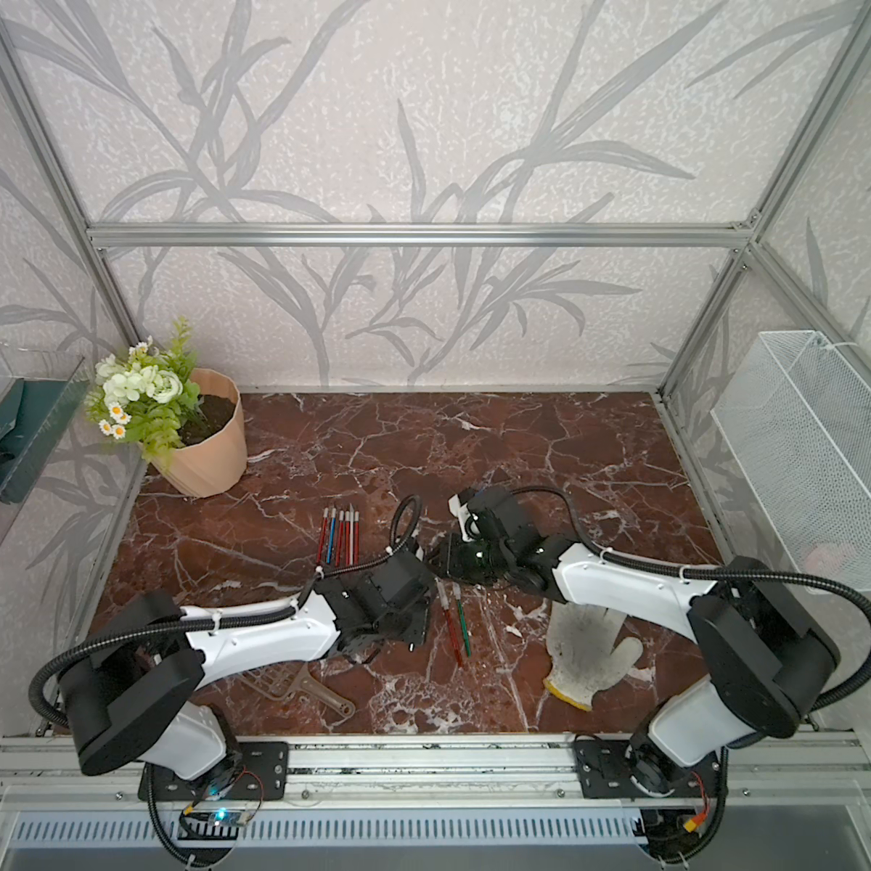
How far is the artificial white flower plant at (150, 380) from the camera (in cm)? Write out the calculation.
Edges: (101, 359), (198, 401)
Actual span ≈ 16.6 cm
Apparent span = √((198 - 101)² + (401 - 359)²) = 106 px
Focal length ≈ 530 px
Depth = focal length × actual span / apparent span = 530 × 16.6 / 106 = 83.0 cm
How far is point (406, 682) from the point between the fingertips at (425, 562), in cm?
18.5
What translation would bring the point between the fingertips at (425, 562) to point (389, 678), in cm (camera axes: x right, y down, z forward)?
-6.0, 17.0, -4.6
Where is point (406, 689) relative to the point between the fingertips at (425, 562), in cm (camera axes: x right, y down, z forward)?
-3.3, 18.2, -5.8
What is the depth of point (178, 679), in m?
0.425
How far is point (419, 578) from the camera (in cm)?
66.4
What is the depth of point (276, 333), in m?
1.159
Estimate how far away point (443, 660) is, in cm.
85.2
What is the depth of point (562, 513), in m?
1.026
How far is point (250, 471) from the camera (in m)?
1.092
